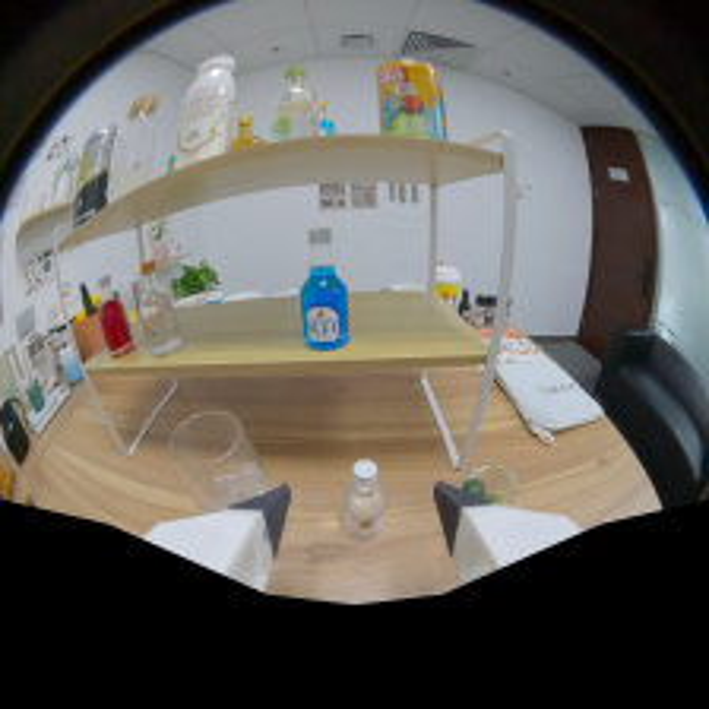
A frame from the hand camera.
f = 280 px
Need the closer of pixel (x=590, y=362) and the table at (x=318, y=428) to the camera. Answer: The table at (x=318, y=428)
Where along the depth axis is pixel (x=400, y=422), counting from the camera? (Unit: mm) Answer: About 382 mm
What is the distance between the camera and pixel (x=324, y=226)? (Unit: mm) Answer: About 1809 mm
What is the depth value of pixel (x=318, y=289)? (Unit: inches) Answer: About 8.3 in
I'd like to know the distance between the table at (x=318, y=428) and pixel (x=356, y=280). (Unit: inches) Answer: About 69.7 in
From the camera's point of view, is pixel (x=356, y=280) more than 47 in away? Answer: Yes
